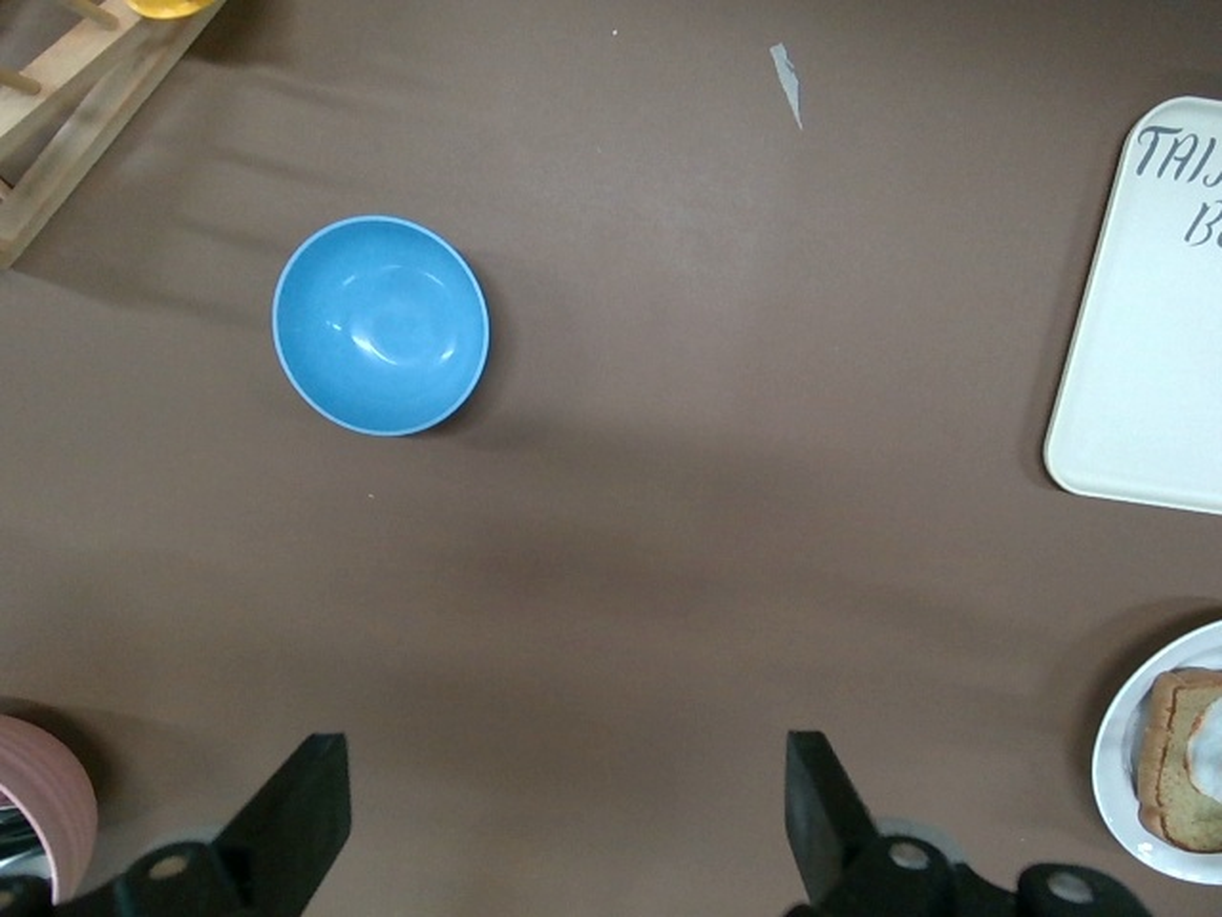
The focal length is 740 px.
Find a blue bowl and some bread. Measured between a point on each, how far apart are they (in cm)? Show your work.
Blue bowl: pixel (379, 314), depth ≈ 49.4 cm
Bread: pixel (1177, 812), depth ≈ 53.0 cm
Gap across the image ≈ 66.4 cm
Depth gap = 53.0 − 49.4 = 3.6 cm
Distance = √(gap across the image² + depth gap²) = √(66.4² + 3.6²) = 66.5 cm
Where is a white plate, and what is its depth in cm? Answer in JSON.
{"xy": [1114, 797], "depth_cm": 55.4}
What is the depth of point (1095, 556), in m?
0.541
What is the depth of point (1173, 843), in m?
0.542
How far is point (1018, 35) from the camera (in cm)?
47.0
